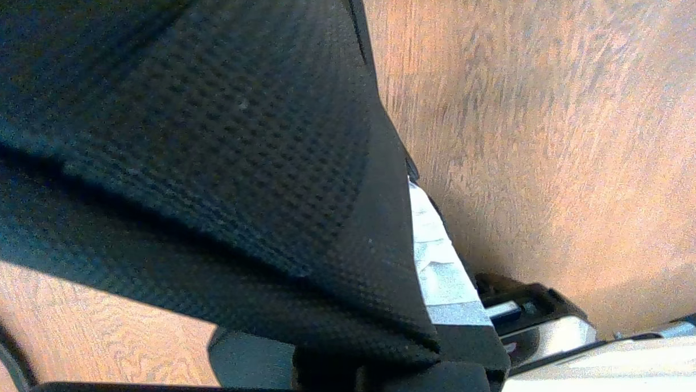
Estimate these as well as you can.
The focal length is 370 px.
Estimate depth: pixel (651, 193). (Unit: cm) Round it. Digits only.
92
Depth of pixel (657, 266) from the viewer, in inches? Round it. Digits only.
43
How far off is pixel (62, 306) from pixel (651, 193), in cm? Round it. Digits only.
129
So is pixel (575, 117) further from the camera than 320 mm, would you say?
Yes
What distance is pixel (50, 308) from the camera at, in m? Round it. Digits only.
0.62
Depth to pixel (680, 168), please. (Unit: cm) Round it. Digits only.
90
